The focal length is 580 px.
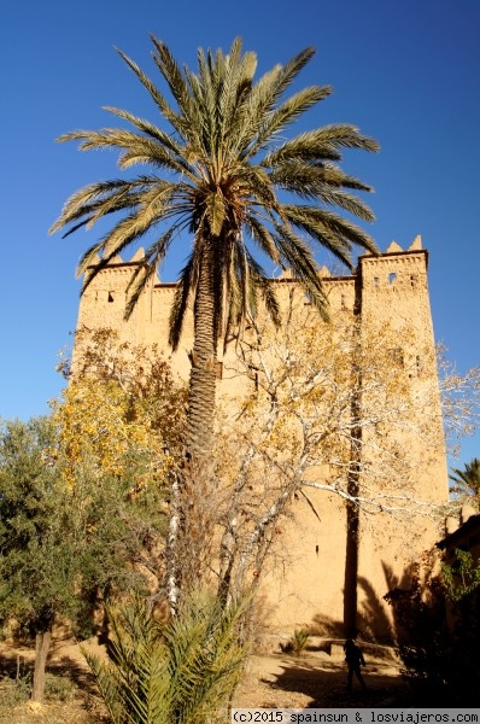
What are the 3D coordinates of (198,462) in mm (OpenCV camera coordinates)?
(-699, 1691, 9773)

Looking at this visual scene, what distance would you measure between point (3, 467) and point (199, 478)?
370 cm

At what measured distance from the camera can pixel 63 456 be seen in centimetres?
1088

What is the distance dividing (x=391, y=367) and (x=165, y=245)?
6508mm

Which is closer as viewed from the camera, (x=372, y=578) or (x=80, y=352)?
(x=372, y=578)

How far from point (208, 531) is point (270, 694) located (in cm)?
358

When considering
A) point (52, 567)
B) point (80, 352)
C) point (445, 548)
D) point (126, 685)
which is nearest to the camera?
point (126, 685)

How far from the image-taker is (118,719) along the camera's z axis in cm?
560

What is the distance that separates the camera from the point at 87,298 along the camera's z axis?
20.3m

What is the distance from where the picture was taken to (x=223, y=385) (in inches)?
732

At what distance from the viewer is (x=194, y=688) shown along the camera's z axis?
556cm

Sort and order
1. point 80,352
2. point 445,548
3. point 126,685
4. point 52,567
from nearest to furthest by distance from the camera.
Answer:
point 126,685 < point 52,567 < point 445,548 < point 80,352

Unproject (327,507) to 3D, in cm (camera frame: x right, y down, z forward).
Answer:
(247, 410, 1642)

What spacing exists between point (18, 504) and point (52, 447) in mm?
1237

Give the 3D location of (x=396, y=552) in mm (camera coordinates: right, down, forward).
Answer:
(4038, 4911, 15047)

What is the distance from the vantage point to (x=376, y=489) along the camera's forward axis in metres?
15.3

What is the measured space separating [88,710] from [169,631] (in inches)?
174

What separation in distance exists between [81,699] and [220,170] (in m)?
9.70

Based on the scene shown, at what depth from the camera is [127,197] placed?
37.1ft

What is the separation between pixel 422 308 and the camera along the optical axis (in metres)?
17.3

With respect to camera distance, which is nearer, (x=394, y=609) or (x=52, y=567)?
(x=52, y=567)

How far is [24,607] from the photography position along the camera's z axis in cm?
952

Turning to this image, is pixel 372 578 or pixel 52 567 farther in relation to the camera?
pixel 372 578
